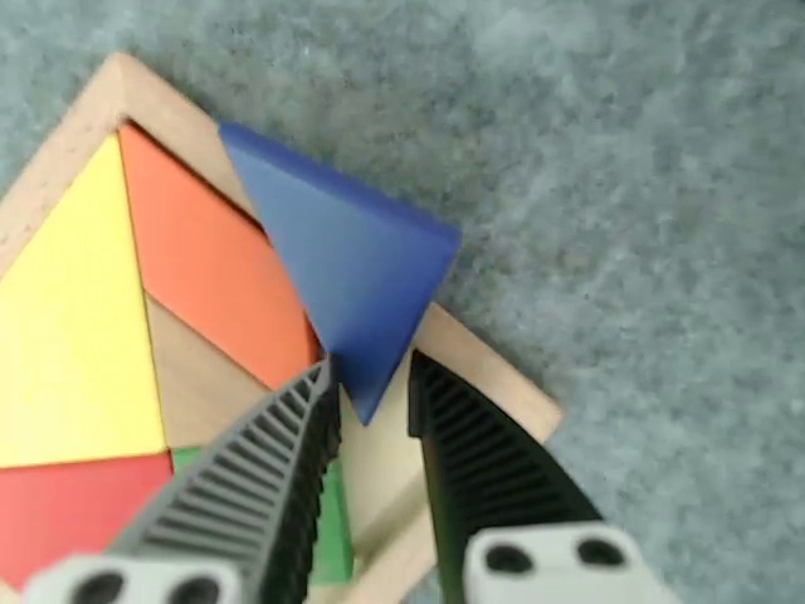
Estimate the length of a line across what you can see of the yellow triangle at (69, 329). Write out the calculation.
Real size ≈ 5.8 cm
Edges: (57, 204), (83, 461)
Apparent size = √((83 − 57)² + (461 − 204)²) = 258 px
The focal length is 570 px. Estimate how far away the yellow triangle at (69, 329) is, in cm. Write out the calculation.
Depth = focal length × real size ÷ apparent size = 570 × 5.8 ÷ 258 = 12.8 cm
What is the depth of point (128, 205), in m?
0.12
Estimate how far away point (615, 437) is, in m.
0.13
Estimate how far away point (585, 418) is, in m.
0.13
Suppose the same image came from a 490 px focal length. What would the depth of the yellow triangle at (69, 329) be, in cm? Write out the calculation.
Depth = focal length × real size ÷ apparent size = 490 × 5.8 ÷ 258 = 11.0 cm
